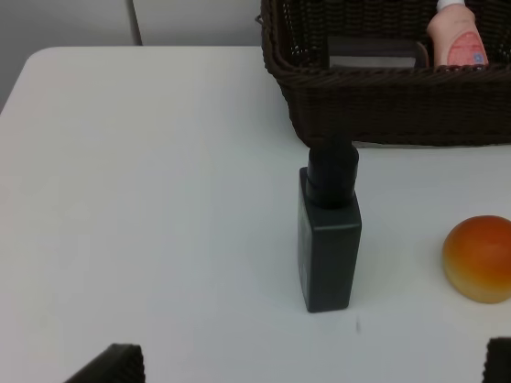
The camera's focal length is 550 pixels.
Prompt: Looking at this frame, how far are the fingertips from the red-orange peach-like fruit?
(a) 632mm
(b) 323mm
Response: b

Prompt: How far do the fingertips need to slide left or right to match up with the dark green pump bottle?
Response: 19mm right

Prompt: Looking down the gripper's axis, how far ahead of the tips is the dark green pump bottle?
(a) 223mm
(b) 1699mm
(c) 863mm
(d) 439mm
Response: a

Prompt: Sideways move to line up with the dark brown basket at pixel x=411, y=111, please.
(a) 100mm right
(b) 100mm left
Response: a

Prompt: With 520mm more along my pointing direction, would I still be short of the dark brown basket?
(a) Yes
(b) No
Response: b

